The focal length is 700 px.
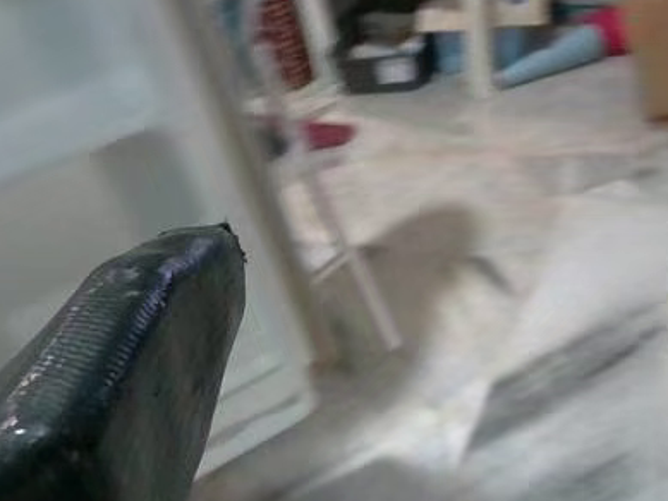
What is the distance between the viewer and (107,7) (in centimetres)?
43.7

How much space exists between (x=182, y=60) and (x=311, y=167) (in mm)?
437

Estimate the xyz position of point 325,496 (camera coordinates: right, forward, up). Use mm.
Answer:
(-9, 931, -319)

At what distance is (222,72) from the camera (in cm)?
50.5

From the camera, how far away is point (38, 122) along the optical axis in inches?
18.22

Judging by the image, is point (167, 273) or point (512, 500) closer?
point (167, 273)

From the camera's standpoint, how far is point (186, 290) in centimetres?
7.9

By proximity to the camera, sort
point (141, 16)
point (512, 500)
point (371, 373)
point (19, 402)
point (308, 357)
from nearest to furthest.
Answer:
1. point (19, 402)
2. point (141, 16)
3. point (308, 357)
4. point (512, 500)
5. point (371, 373)

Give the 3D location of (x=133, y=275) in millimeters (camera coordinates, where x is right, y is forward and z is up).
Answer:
(-21, 77, -3)

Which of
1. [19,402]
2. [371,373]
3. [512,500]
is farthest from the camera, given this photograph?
[371,373]

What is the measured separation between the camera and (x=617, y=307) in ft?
3.392

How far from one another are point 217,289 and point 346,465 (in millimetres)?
910

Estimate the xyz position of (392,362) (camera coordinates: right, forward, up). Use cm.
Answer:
(8.9, 106.4, -16.9)

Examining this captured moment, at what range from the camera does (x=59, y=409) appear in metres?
0.062

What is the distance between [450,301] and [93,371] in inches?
42.73

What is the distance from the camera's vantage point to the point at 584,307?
1049mm

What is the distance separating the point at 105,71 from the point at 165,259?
1.354ft

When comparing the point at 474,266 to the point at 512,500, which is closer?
the point at 512,500

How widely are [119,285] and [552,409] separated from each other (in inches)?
37.24

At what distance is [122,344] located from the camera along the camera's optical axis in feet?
0.222

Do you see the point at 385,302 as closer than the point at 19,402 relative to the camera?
No

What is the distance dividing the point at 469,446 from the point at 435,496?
0.081 metres

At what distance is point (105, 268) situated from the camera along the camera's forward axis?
80 millimetres
